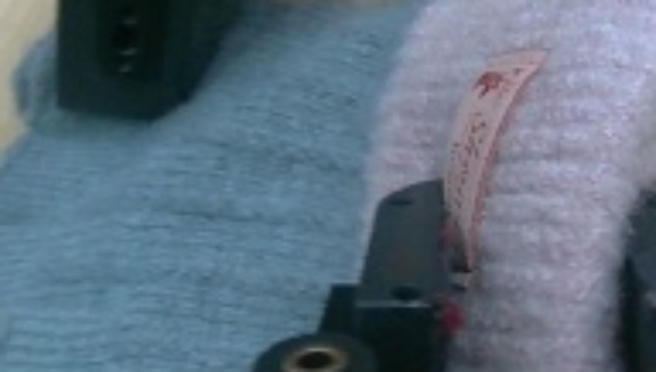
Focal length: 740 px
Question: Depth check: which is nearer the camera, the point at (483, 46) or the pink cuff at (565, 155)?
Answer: The pink cuff at (565, 155).

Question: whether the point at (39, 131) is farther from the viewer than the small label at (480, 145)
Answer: Yes.

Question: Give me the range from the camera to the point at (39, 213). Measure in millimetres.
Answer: Around 171 millimetres.

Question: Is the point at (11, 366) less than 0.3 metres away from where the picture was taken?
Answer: Yes.

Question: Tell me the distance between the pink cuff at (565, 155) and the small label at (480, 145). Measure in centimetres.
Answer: Around 1.2 centimetres.

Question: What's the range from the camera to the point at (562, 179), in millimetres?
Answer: Around 87 millimetres.

